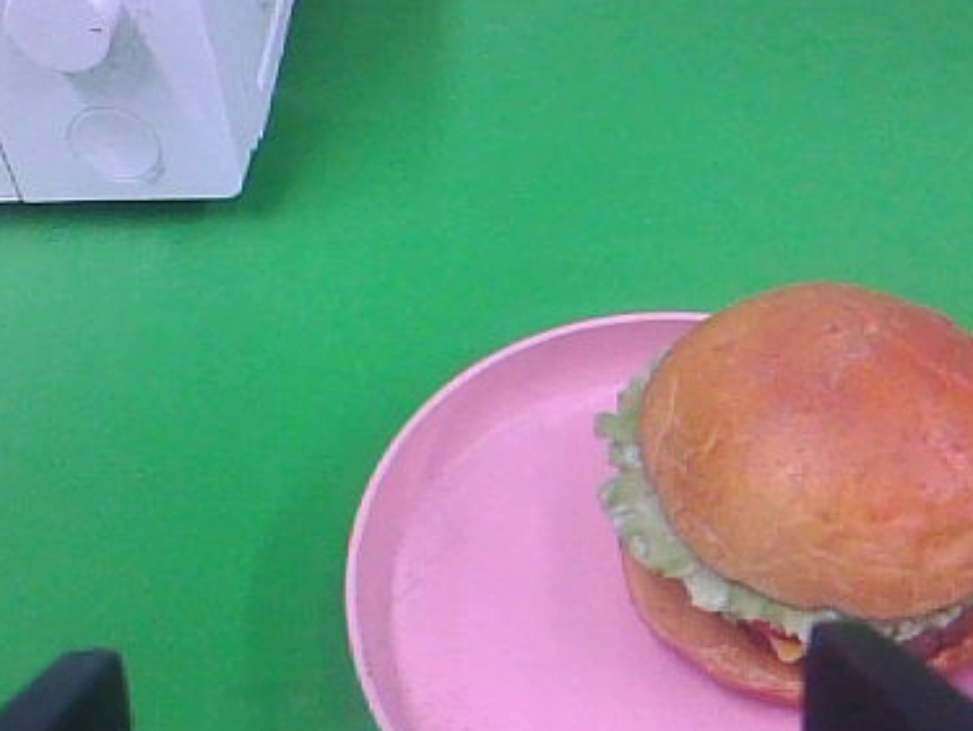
[INFO] the pink round plate at pixel (513, 669) left or right of hand: right
[INFO] TCP to the pink round plate at pixel (513, 669) along tool axis (cm): 24
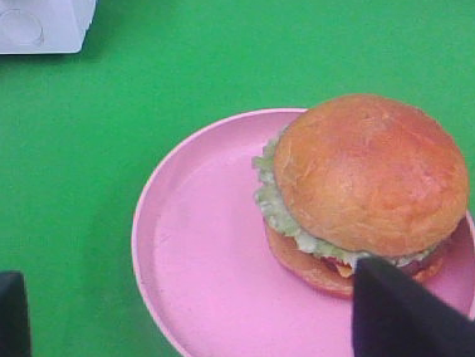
[INFO] the plain pink plate at pixel (201, 291) left or right of hand: right
[INFO] TCP to the plain pink plate at pixel (201, 291) along tool axis (cm): 23
